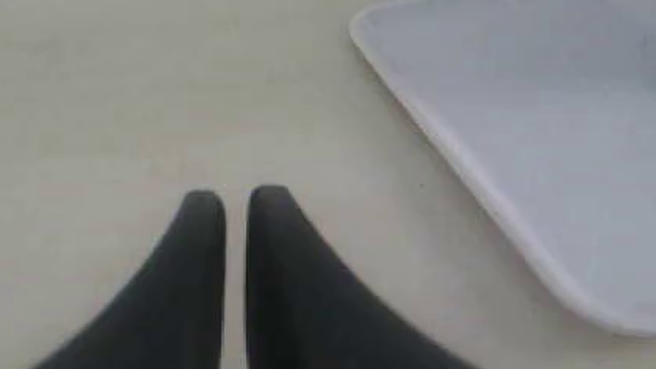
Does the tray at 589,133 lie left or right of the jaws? right
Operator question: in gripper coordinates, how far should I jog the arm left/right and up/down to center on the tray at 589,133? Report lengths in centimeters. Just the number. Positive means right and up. 18.2, -9.7
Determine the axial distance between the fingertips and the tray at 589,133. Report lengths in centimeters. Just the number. 26.4
